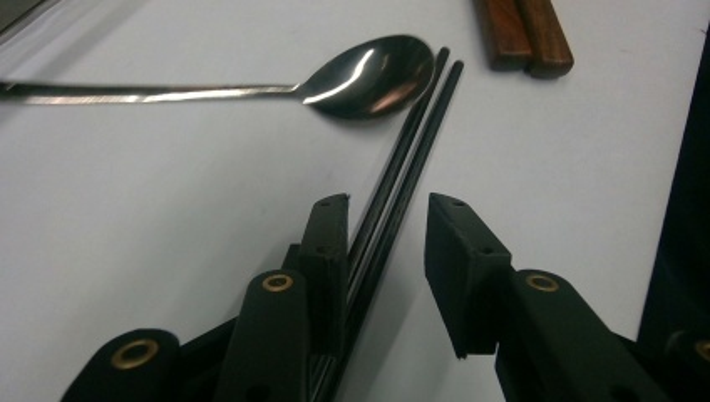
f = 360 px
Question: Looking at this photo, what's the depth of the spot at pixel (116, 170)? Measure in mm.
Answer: approx. 130 millimetres

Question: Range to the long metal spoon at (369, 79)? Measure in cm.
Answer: approx. 13.6 centimetres

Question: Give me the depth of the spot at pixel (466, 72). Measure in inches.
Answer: approx. 6.1 inches

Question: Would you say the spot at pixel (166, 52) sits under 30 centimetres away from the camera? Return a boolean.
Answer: true

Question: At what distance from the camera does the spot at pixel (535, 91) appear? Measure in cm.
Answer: approx. 15.3 centimetres

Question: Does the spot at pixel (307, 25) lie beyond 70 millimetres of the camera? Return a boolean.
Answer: true

